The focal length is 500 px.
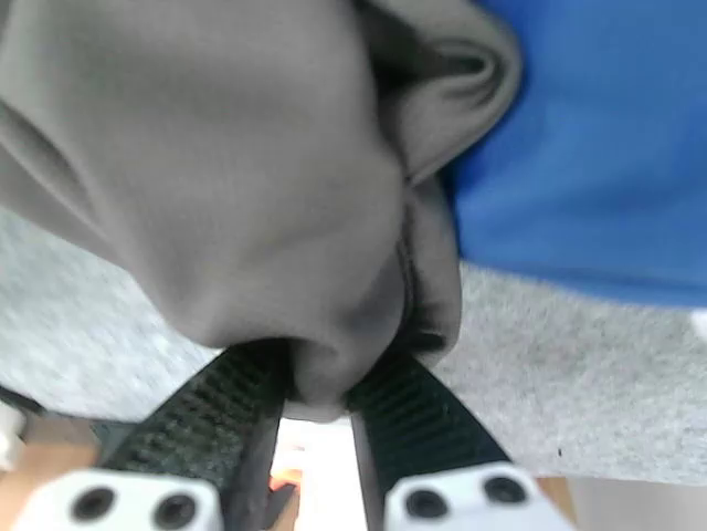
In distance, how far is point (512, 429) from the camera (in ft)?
0.812

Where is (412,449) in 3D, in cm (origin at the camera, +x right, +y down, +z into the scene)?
(1.1, 3.3, 8.8)

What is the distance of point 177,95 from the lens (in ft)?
0.294

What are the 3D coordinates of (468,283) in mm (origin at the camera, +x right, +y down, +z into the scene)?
(43, 9, 175)

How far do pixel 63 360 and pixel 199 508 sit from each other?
0.180m

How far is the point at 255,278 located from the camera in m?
0.102

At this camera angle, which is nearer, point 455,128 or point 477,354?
point 455,128

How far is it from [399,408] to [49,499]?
0.060 meters

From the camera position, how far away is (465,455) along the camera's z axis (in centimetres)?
8.6

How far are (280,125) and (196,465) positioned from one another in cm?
6.0

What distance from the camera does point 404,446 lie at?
8.9cm

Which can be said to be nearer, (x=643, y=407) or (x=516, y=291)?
(x=516, y=291)

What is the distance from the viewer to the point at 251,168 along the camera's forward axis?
93 millimetres

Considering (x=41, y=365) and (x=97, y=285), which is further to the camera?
(x=41, y=365)

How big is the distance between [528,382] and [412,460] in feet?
0.490

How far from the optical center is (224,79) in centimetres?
8.8

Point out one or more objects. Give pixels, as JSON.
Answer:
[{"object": "grey shirt", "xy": [221, 166]}, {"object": "blue shirt", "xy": [598, 143]}]

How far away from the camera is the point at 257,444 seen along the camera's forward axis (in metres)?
0.093
